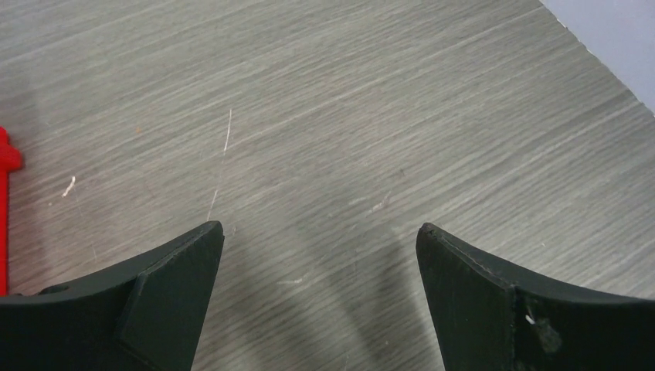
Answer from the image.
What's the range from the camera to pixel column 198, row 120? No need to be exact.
200 mm.
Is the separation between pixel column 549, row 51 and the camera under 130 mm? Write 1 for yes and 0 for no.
0
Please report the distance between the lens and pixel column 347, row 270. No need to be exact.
170 mm.
